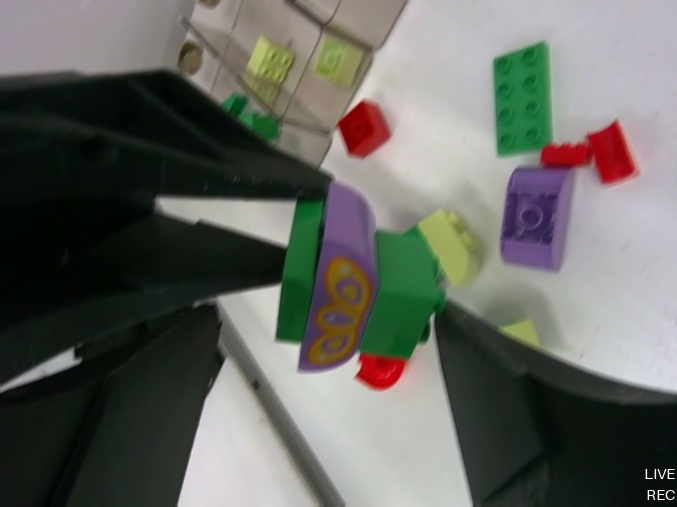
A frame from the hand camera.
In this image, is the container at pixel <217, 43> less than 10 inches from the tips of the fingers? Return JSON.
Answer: {"value": false}
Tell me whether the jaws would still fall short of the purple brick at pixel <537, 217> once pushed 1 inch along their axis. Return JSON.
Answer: {"value": true}
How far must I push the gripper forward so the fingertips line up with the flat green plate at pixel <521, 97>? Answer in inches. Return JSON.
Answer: {"value_in": 6.2}
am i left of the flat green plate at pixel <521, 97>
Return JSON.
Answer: {"value": true}
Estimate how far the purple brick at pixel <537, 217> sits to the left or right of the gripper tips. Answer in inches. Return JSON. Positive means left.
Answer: {"left_in": -4.7}
